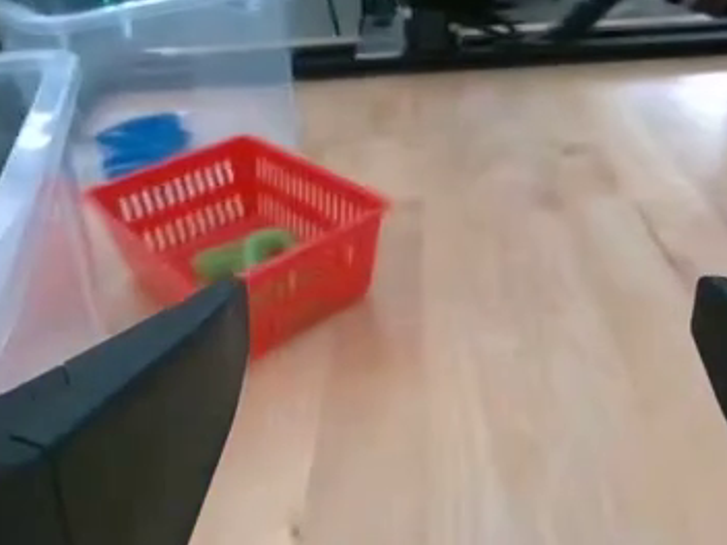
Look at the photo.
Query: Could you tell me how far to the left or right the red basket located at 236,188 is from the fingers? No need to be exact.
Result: Looks like 12 centimetres to the left.
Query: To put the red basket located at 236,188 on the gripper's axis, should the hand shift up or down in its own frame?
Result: You'd move down.
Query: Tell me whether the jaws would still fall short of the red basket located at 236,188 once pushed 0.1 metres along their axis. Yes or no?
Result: yes
